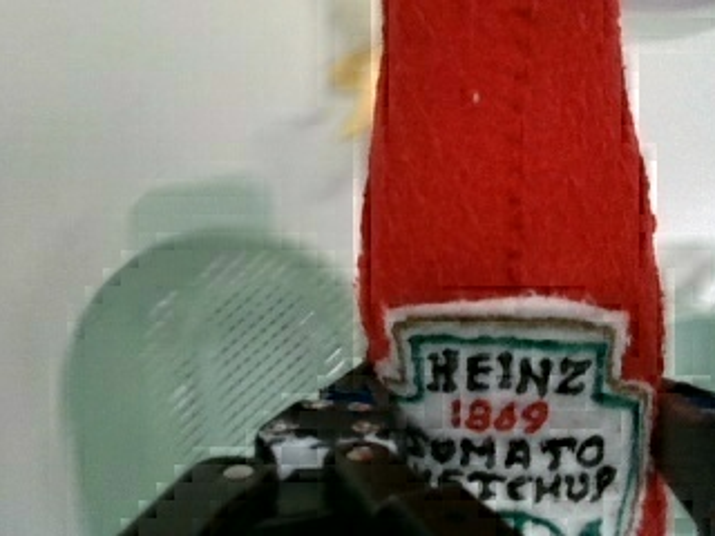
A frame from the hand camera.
Which has the lower depth value, the surface at (439, 327) or the surface at (222, 324)?
The surface at (439, 327).

